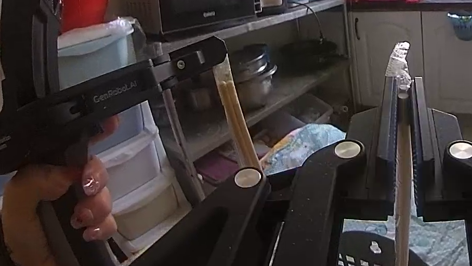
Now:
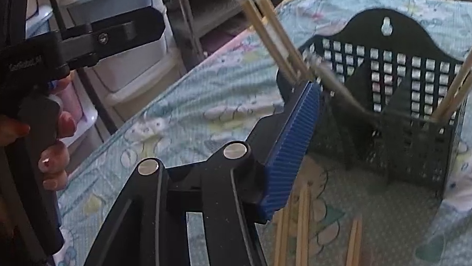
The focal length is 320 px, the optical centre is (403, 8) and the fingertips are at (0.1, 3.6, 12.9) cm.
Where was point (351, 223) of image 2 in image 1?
out of view
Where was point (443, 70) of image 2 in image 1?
out of view
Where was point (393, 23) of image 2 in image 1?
[381, 245]
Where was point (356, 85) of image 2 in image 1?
out of view
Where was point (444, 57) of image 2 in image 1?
out of view
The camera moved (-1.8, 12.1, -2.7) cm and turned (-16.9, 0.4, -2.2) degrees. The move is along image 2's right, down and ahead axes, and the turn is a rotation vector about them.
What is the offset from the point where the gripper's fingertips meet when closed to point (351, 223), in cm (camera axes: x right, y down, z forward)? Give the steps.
In image 1: out of view, so can't triangulate
Depth by eye ≈ 24.8 cm
Right of the camera ≈ -4.8 cm
Down from the camera ≈ 20.1 cm
Offset = (right, down, depth) − fingertips = (-4.8, 20.1, 24.8) − (0.1, 3.6, 12.9) = (-4.9, 16.5, 11.9) cm
Would closing now pinch that exact spot? no
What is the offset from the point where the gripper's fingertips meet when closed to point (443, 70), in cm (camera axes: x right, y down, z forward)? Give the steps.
In image 1: out of view, so can't triangulate
Depth by eye ≈ 30.4 cm
Right of the camera = (x − centre x) × depth ÷ focal length = (443 − 403) × 30.4 ÷ 320 = 3.8 cm
Down from the camera = (y − centre y) × depth ÷ focal length = (70 − 8) × 30.4 ÷ 320 = 5.9 cm
Offset = (right, down, depth) − fingertips = (3.8, 5.9, 30.4) − (0.1, 3.6, 12.9) = (3.7, 2.3, 17.5) cm
Would closing now pinch that exact spot? no
